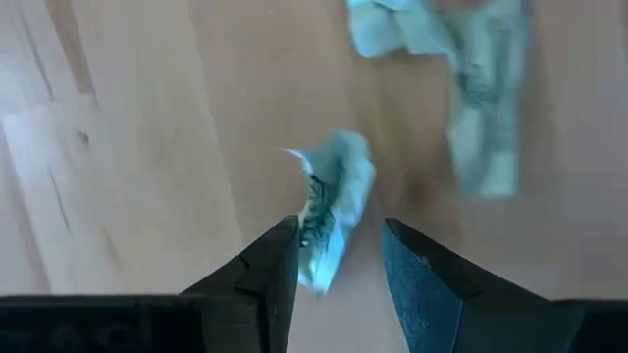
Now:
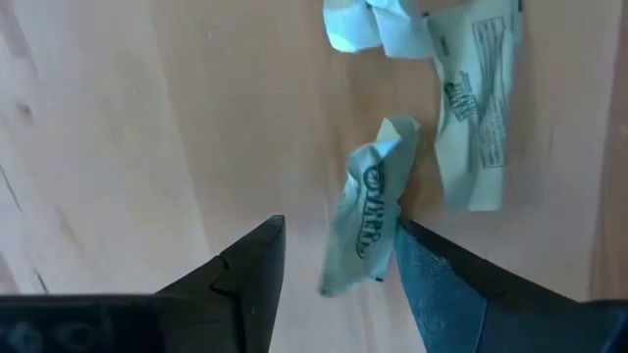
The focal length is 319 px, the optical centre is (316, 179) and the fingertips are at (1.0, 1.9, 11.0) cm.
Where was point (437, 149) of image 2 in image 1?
[451, 136]
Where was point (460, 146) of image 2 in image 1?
[473, 132]
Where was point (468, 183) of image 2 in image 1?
[480, 168]
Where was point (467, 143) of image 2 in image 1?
[480, 129]
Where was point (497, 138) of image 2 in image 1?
[506, 124]
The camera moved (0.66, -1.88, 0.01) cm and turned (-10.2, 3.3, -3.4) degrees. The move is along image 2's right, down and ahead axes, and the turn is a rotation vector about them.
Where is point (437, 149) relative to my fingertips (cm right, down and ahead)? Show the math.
Match in image 1: (451, 136)
Lens distortion: small
With the camera's turn undone = (451, 136) rotated by (10.2, -3.3, 3.4) degrees = (439, 86)
Parallax in y = 86 - 149 = -63 px
Pixels from centre = 86 - 179 = -93 px
Depth = (focal length · move down - pixels from centre · move ahead) / parallax = (319 · (-1.88) - (-93) · 0.01) / (-63) = (-599.72 - (-0.93)) / (-63) = -598.79 / (-63) = 9.5 cm
Right of the camera = (x - centre x) · depth / focal length = (437 - 316) · 9.5 / 319 = 3.6 cm
Down from the camera = (y - centre y) · depth / focal length = (149 - 179) · 9.5 / 319 = -0.9 cm
From the fingertips = (right, down, depth) - fingertips = (3.6, -0.9, 9.5) - (1.0, 1.9, 11.0) = (2.6, -2.8, -1.5) cm
Between the fingers? no
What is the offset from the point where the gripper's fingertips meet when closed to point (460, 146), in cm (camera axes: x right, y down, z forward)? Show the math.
Match in image 1: (473, 132)
Lens distortion: small
With the camera's turn undone = (473, 132) rotated by (10.2, -3.3, 3.4) degrees = (461, 83)
Parallax in y = 83 - 146 = -63 px
Pixels from centre = 83 - 179 = -96 px
Depth = (focal length · move down - pixels from centre · move ahead) / parallax = (319 · (-1.88) - (-96) · 0.01) / (-63) = (-599.72 - (-0.96)) / (-63) = -598.76 / (-63) = 9.5 cm
Right of the camera = (x - centre x) · depth / focal length = (460 - 316) · 9.5 / 319 = 4.3 cm
Down from the camera = (y - centre y) · depth / focal length = (146 - 179) · 9.5 / 319 = -1.0 cm
From the fingertips = (right, down, depth) - fingertips = (4.3, -1.0, 9.5) - (1.0, 1.9, 11.0) = (3.3, -2.9, -1.5) cm
Between the fingers? no
